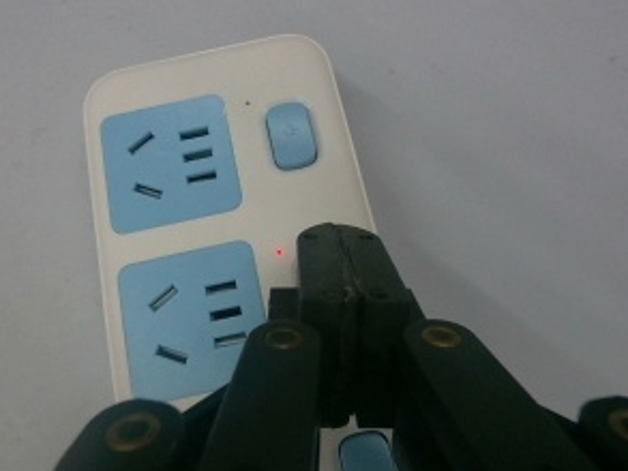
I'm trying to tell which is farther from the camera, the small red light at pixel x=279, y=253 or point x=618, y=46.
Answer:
point x=618, y=46
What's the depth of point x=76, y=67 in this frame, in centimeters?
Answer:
16.1
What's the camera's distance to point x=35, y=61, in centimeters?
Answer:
16.2
